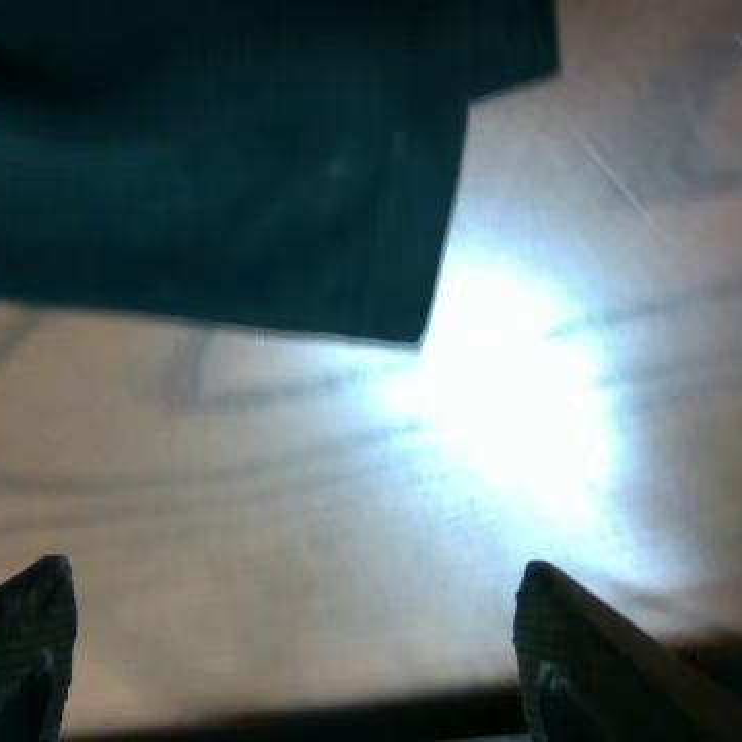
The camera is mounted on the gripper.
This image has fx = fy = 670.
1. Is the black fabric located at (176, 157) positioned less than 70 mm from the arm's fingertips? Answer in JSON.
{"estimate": false}
